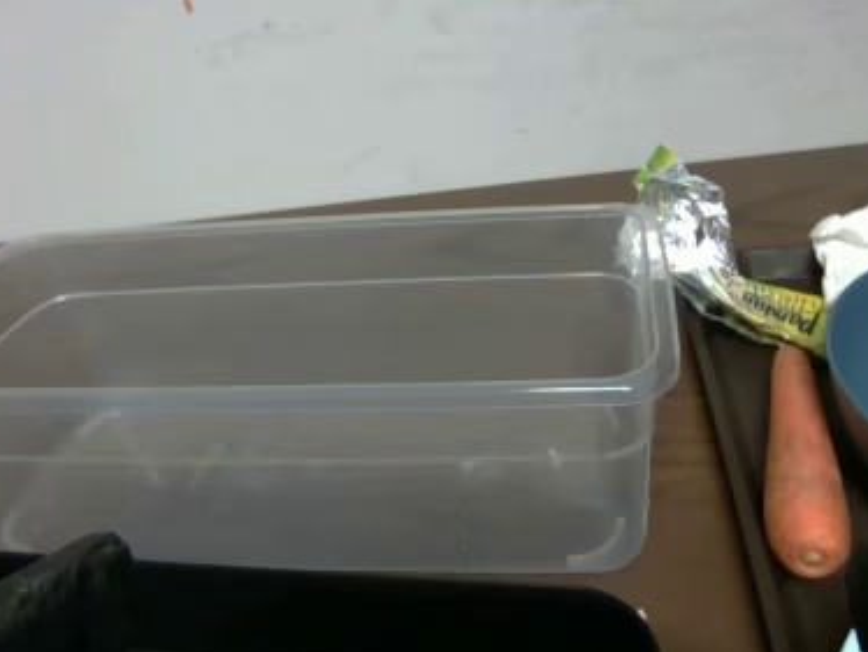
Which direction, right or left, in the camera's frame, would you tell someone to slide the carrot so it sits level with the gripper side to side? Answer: Left
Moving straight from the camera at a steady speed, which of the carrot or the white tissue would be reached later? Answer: The white tissue
